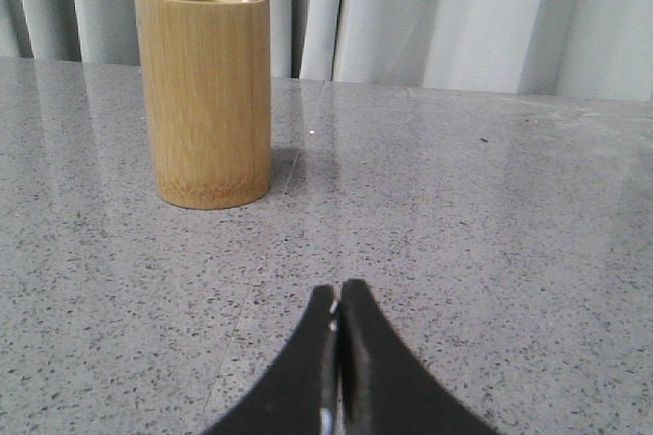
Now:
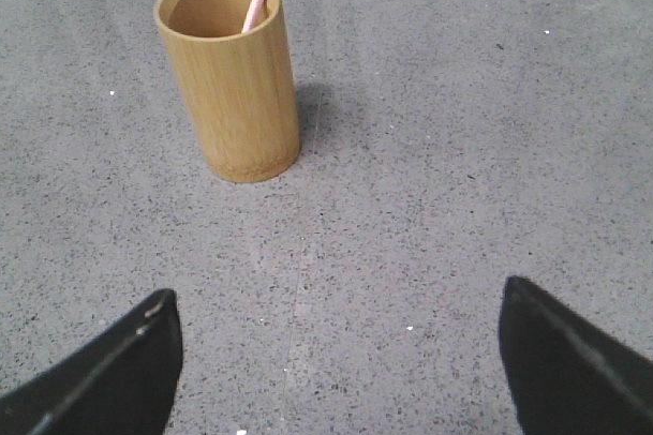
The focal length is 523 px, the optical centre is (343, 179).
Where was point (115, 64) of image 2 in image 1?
[81, 121]
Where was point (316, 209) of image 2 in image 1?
[280, 235]
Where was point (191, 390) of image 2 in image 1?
[63, 402]
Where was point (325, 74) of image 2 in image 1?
[304, 143]
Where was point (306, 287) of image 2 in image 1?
[256, 302]
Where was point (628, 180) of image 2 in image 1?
[643, 238]
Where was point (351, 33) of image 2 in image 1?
[333, 122]
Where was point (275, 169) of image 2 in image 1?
[236, 196]
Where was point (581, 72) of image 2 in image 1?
[570, 161]
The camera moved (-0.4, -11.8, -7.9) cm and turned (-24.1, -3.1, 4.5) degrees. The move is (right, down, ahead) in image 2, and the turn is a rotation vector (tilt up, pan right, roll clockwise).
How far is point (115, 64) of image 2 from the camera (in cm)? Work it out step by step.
Match in image 1: (81, 121)
Lens distortion: small
Corrected for the turn = (81, 121) rotated by (24.1, 3.1, -4.5) degrees = (69, -99)
Disparity in y = -99 - 64 = -163 px
Pixels from centre = -99 - 179 = -278 px
Depth = (focal length * move down - pixels from centre * move ahead) / disparity = (523 * (-11.8) - (-278) * (-7.9)) / (-163) = (-6171.4 - 2196.2) / (-163) = -8367.6 / (-163) = 51.3 cm
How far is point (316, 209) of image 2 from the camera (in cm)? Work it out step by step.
Match in image 1: (280, 235)
Lens distortion: small
Corrected for the turn = (280, 235) rotated by (24.1, 3.1, -4.5) degrees = (303, 14)
Disparity in y = 14 - 209 = -195 px
Pixels from centre = 14 - 179 = -165 px
Depth = (focal length * move down - pixels from centre * move ahead) / disparity = (523 * (-11.8) - (-165) * (-7.9)) / (-195) = (-6171.4 - 1303.5) / (-195) = -7474.9 / (-195) = 38.3 cm
